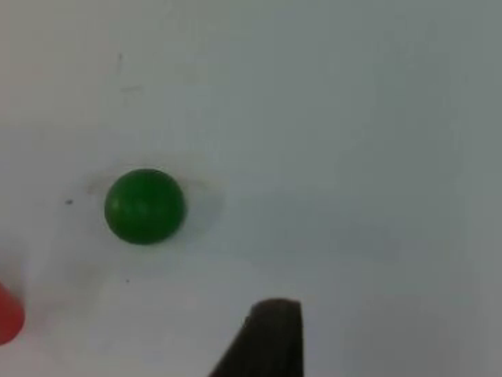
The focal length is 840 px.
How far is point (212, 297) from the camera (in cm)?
47.3
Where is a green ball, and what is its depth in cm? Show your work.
Pixel: (145, 209)
Endpoints: (105, 207), (184, 207)
Size in the image = 184 - 105 = 79 px
True size: about 4.3 cm
Distance from the camera = focal length * true size / size in the image = 840 * 4.3 / 79 = 45.7 cm
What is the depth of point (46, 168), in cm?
51.3
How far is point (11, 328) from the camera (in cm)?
45.2
